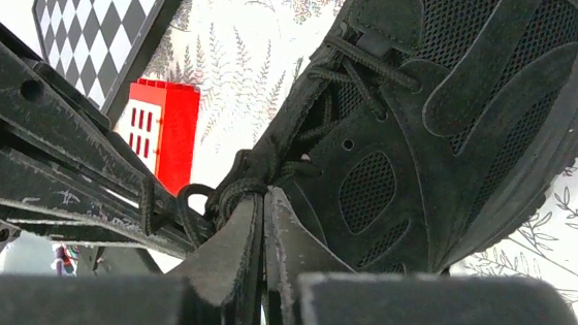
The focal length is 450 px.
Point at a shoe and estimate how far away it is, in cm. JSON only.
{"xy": [428, 130], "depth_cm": 15.4}
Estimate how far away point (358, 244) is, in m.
0.164
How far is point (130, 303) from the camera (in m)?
0.033
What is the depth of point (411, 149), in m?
0.157
